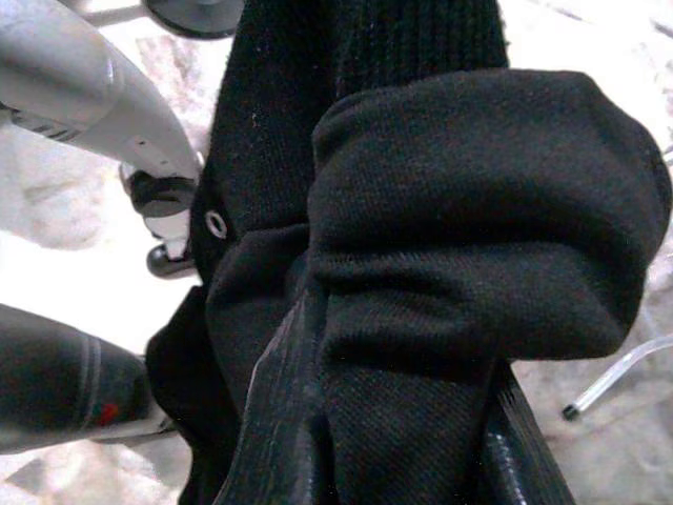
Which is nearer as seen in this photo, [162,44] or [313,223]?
[313,223]

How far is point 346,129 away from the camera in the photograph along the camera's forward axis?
62mm

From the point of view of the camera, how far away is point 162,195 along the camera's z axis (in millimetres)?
446

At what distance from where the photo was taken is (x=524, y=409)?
63 millimetres

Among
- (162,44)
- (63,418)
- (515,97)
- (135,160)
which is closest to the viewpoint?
(515,97)

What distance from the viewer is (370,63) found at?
6.4 cm

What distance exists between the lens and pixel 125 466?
0.72 meters

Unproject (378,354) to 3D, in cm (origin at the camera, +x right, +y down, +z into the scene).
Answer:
(0.6, 1.4, 5.6)

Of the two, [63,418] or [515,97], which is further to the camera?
[63,418]

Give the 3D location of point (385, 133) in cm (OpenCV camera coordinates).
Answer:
(0.7, -1.5, 5.8)

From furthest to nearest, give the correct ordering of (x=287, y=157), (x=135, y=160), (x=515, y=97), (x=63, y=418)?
1. (x=135, y=160)
2. (x=63, y=418)
3. (x=287, y=157)
4. (x=515, y=97)

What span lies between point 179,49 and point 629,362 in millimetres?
1165

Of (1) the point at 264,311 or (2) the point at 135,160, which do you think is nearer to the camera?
(1) the point at 264,311

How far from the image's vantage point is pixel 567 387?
889 mm

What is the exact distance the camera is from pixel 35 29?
0.808 ft

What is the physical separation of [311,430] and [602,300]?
0.146ft

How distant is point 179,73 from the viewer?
36.96 inches

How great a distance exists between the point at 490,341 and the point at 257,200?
70 mm

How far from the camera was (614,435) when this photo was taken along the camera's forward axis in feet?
2.89

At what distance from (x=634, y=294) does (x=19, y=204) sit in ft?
3.29

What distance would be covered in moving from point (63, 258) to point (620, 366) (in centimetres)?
111.4

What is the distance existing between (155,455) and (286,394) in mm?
811

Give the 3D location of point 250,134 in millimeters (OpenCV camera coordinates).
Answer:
(-20, -26, 99)
